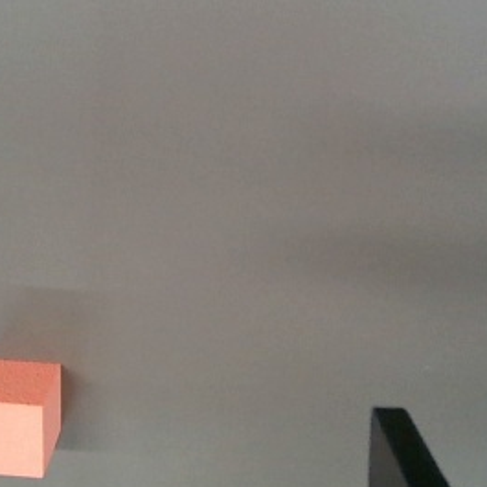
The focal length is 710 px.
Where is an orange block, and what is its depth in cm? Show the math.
Pixel: (11, 407)
Endpoints: (6, 475), (14, 361)
Apparent size = √((14 - 6)² + (475 - 361)²) = 114 px
Actual size ≈ 8.3 cm
Depth = focal length × actual size / apparent size = 710 × 8.3 / 114 = 51.7 cm
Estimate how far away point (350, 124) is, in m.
0.52
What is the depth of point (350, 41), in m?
0.50
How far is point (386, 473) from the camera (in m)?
0.14
